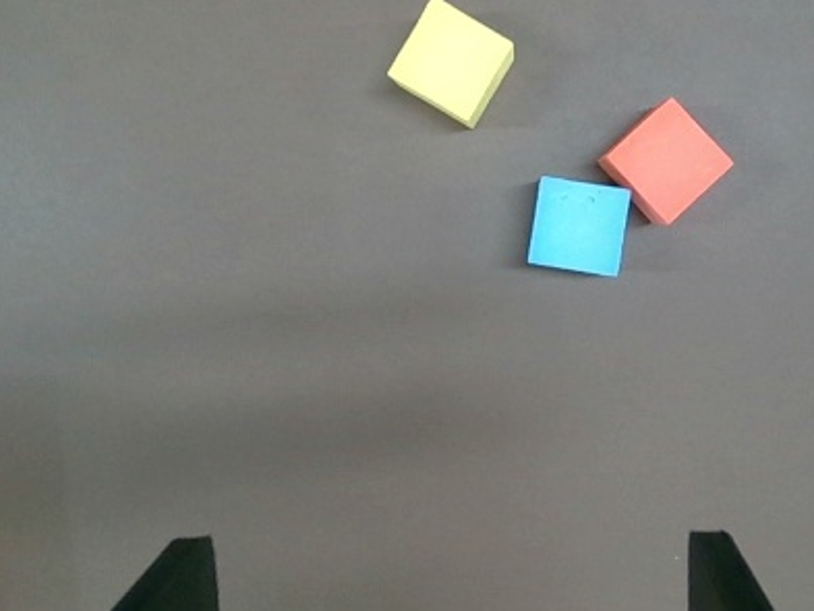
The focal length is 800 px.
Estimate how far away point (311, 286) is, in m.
0.596
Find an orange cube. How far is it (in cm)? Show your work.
Pixel: (670, 160)
Opposite edges: (632, 195), (703, 128)
Span in the image = √((703 - 632)² + (195 - 128)²) = 98 px
Physical span ≈ 6.3 cm
Depth = focal length · physical span / span in the image = 800 · 6.3 / 98 = 51.4 cm
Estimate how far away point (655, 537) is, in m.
0.601
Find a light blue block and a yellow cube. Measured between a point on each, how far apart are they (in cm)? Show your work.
Light blue block: at (580, 216), depth ≈ 53.2 cm
Yellow cube: at (452, 61), depth ≈ 52.4 cm
Offset across the image ≈ 13.2 cm
Depth offset = 53.2 - 52.4 = 0.8 cm
Total distance = √(offset across the image² + depth offset²) = √(13.2² + 0.8²) = 13.2 cm
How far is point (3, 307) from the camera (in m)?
0.602
